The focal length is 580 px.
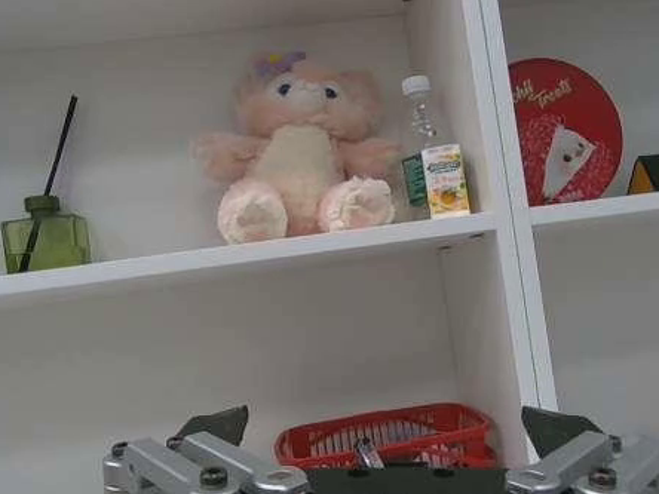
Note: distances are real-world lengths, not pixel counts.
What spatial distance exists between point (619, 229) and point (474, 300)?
1.008 feet

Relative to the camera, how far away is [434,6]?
2.295 feet

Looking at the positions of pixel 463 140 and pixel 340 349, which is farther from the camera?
pixel 340 349

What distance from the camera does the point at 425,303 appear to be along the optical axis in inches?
31.94

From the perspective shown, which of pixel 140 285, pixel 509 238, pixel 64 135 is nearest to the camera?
pixel 509 238

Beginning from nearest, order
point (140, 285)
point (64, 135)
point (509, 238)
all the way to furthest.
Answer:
point (509, 238)
point (140, 285)
point (64, 135)

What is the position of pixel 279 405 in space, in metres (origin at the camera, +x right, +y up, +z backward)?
(-0.067, -0.217, -0.784)

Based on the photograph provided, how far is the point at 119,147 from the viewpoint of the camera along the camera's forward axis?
2.647 feet

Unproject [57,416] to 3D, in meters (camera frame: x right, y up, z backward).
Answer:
(-0.358, -0.223, -0.765)

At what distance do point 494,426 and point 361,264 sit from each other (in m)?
0.283

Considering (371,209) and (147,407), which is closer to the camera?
(371,209)

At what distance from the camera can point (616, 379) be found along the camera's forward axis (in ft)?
2.675

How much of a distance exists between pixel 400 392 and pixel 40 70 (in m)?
0.652

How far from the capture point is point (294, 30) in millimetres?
832

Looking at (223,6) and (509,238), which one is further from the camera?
(223,6)

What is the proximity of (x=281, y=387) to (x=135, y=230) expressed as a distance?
29.0 cm

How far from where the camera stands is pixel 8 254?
29.26 inches

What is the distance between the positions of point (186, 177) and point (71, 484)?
43.5 cm

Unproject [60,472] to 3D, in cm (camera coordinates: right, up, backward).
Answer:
(-35.3, -29.7, -75.9)

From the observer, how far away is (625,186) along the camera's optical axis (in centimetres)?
83.0

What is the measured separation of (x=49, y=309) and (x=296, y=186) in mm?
380

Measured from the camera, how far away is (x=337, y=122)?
0.735 m

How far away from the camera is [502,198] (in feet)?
1.922
